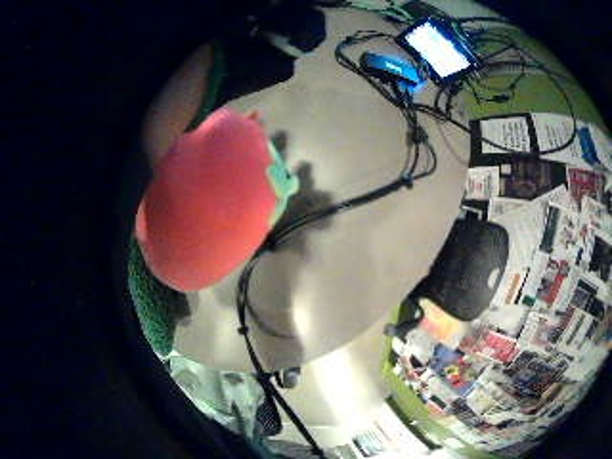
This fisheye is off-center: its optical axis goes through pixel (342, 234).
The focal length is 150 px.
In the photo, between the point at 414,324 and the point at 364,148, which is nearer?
the point at 364,148

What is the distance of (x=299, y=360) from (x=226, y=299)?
0.172 metres

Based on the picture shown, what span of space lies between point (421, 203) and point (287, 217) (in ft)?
0.594

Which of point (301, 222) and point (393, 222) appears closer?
point (301, 222)

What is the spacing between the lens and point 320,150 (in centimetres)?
13.5

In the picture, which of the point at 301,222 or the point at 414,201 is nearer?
the point at 301,222

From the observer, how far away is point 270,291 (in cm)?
15.4

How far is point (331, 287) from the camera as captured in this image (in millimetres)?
178

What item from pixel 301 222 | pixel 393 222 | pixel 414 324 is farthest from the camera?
pixel 414 324

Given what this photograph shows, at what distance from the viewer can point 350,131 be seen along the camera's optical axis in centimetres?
13.8

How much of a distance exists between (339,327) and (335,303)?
5.5 centimetres

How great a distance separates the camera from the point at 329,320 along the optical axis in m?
0.191

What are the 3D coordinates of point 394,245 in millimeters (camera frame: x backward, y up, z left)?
(-193, -16, -73)

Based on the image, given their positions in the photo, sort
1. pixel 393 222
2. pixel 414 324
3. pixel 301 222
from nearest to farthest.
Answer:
pixel 301 222 → pixel 393 222 → pixel 414 324

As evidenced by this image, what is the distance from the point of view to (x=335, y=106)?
12.5 cm

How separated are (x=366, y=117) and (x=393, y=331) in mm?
582

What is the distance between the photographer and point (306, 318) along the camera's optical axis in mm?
178

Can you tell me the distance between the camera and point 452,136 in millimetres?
186

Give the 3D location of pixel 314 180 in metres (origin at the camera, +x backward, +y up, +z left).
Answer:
(-0.141, 0.055, 0.028)

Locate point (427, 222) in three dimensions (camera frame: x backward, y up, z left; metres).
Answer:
(-0.204, 0.018, -0.132)

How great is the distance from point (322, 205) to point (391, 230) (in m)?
0.096

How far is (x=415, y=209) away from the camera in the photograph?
0.628 ft

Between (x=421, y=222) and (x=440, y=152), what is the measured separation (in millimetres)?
125
